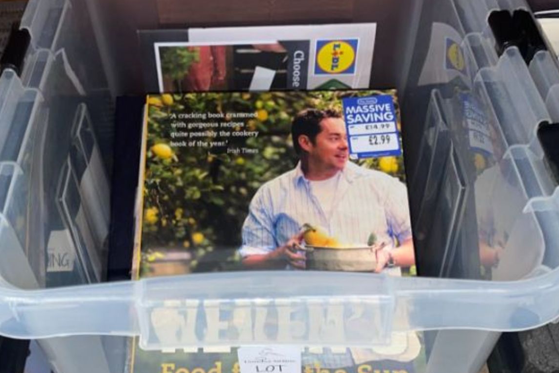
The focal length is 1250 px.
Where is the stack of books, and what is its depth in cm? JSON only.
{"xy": [264, 227], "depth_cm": 87.5}
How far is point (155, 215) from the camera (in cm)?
88.4
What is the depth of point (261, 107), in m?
0.926
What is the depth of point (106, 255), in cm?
92.9
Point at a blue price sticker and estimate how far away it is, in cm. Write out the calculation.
Pixel: (372, 126)
Opposite edges: (361, 97), (382, 155)
Span in the image = sqrt((382 - 361)^2 + (155 - 97)^2) = 62 px
Actual span: about 4.5 cm
Depth = focal length * actual span / span in the image = 1250 * 4.5 / 62 = 90.7 cm
